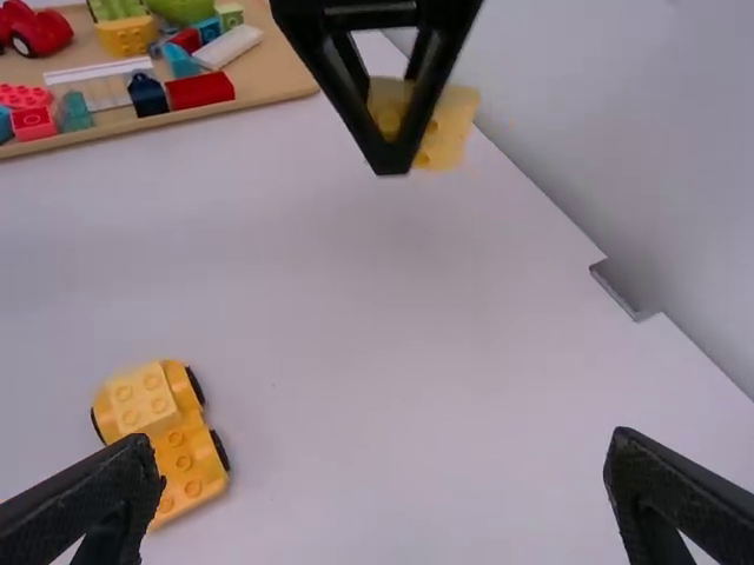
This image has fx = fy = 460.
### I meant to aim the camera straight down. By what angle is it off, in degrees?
37°

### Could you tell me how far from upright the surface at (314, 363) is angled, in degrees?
90°

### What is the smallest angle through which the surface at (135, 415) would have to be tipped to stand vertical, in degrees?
86°

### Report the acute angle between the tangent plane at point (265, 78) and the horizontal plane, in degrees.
1°

